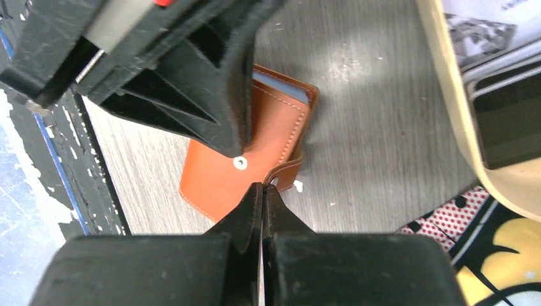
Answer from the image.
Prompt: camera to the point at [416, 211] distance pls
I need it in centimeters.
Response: about 17.4 centimeters

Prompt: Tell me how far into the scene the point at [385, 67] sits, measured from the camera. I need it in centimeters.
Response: about 15.4 centimeters

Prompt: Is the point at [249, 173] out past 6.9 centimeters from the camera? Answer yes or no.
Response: yes

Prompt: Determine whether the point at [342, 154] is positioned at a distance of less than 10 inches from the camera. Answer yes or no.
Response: yes

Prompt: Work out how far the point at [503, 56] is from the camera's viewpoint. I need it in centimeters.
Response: about 11.1 centimeters

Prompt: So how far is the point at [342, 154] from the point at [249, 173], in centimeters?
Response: about 6.2 centimeters

